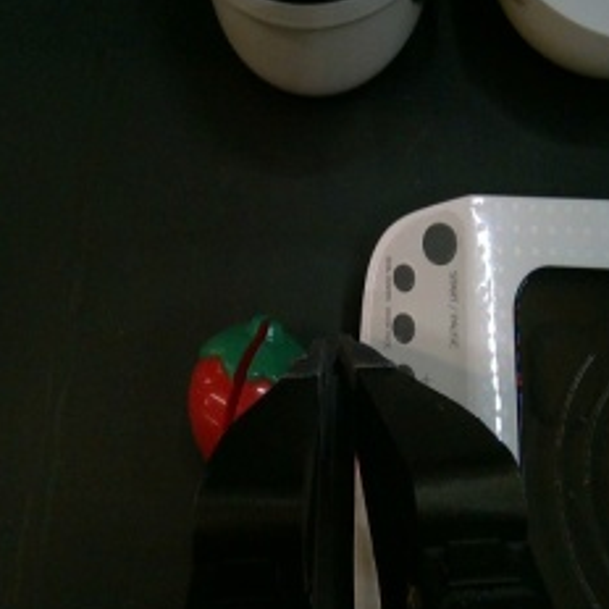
(1) Determine whether the strawberry at (234,395) or the spot at (77,563) is closer to the camera.
Solution: The strawberry at (234,395).
(2) Find the distance between the spot at (17,465) and the camera.
Solution: Approximately 179 mm.
(3) What's the depth of the spot at (124,552) in this frame?
Solution: Approximately 167 mm.
(4) What's the depth of the spot at (570,129) in this frame?
Solution: Approximately 192 mm.
(5) what is distance of the spot at (137,132) to the camera
Solution: Approximately 212 mm.
(6) Does the spot at (182,371) fall at a range of less than 370 mm from the camera? Return a boolean.
Solution: True
(7) How far is the spot at (124,552) to the strawberry at (234,395)?
Solution: Approximately 75 mm.
(8) Checking: how far is the spot at (164,129) from my camera right now?
Solution: Approximately 211 mm.
